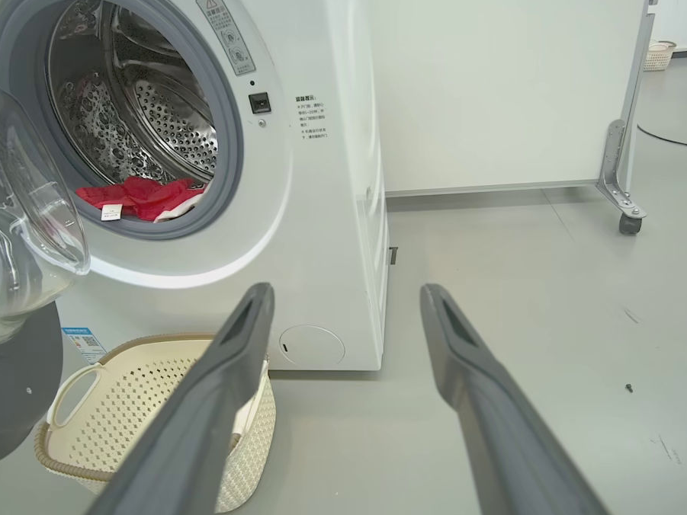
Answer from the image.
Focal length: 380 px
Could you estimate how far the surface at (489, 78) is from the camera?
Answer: About 827 millimetres.
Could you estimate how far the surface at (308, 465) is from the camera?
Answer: About 487 millimetres.
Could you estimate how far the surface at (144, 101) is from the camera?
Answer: About 668 millimetres.
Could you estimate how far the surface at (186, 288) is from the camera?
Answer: About 520 millimetres.
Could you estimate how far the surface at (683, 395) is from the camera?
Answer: About 494 millimetres.
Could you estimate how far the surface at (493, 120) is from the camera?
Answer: About 875 millimetres.
